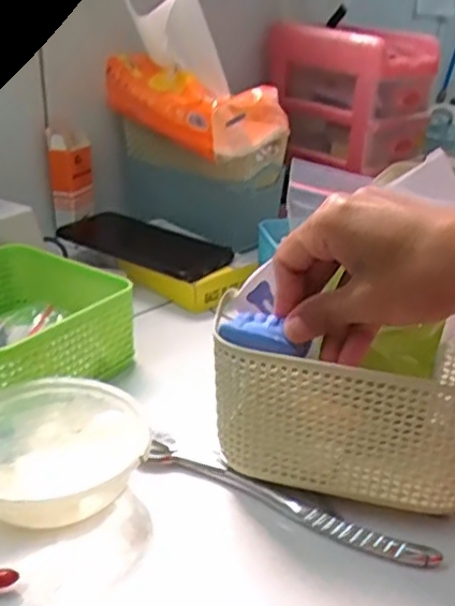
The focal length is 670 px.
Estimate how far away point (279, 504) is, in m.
0.38
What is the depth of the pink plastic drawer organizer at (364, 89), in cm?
84.3
